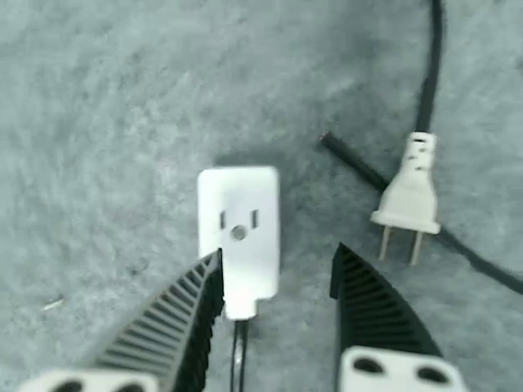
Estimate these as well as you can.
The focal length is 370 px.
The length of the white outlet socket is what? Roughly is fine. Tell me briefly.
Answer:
6 cm, roughly.
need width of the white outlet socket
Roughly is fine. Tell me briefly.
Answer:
Close to 3 cm.
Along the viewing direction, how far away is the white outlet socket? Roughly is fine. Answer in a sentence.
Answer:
That's 13 cm.
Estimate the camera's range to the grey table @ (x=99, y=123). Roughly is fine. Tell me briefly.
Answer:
Maybe 14 cm.
